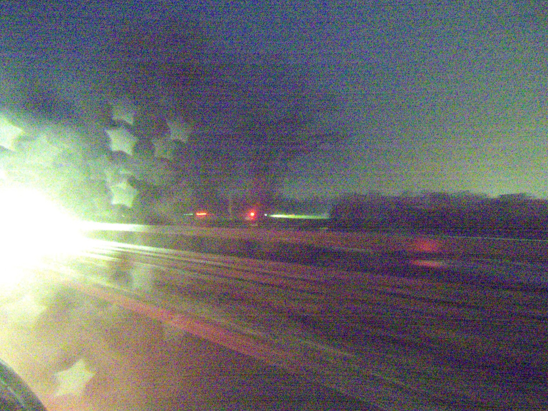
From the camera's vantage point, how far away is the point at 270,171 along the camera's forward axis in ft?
62.7

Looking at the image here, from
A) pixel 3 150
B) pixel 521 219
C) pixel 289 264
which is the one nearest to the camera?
pixel 289 264

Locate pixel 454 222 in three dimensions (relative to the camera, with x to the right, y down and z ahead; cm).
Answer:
(3554, 317, 6718)

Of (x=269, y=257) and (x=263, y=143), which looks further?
(x=263, y=143)

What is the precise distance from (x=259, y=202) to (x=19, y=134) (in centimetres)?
2605

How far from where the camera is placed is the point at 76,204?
26.1 metres

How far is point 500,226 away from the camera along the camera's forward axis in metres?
56.6

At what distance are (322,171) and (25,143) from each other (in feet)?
94.4

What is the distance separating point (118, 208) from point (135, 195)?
603cm

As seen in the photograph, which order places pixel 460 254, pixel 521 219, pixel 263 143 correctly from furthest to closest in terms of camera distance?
pixel 521 219
pixel 263 143
pixel 460 254

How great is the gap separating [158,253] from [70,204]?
39.5ft

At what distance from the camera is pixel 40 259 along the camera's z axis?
9956 mm

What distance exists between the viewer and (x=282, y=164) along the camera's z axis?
18.5 metres

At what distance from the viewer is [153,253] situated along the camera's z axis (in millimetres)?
17364

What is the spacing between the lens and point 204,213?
4652 cm

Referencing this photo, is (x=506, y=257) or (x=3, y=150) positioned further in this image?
(x=3, y=150)

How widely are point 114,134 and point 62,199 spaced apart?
17.1 metres

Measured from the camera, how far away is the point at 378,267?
667 inches

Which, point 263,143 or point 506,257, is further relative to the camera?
point 263,143

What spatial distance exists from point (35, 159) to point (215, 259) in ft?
77.9

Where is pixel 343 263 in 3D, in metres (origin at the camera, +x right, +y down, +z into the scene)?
(3.71, 3.00, 18.31)

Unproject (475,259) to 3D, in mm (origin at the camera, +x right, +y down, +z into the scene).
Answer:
(1898, 490, 3197)

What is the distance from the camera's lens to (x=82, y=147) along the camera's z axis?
1488 centimetres
